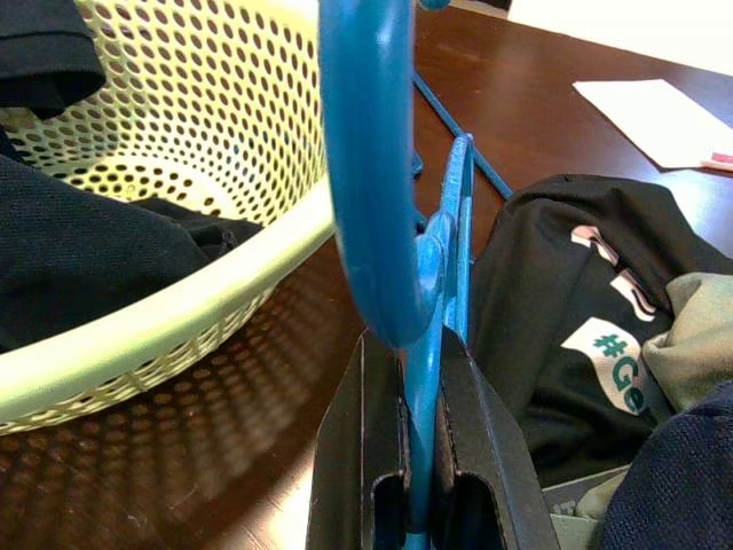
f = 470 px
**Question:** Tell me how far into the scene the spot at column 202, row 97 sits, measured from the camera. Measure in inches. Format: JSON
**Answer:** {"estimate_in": 11.6}

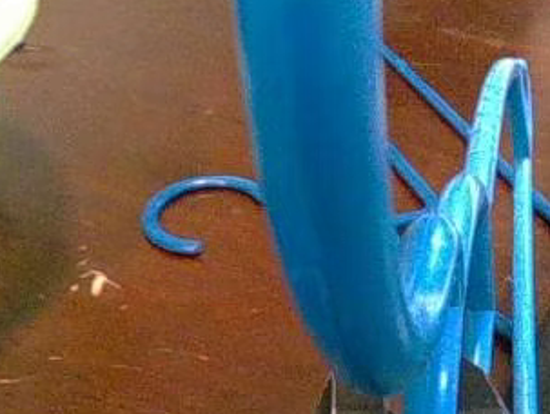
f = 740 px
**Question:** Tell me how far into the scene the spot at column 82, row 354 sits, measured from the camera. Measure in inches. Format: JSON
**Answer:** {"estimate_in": 10.5}

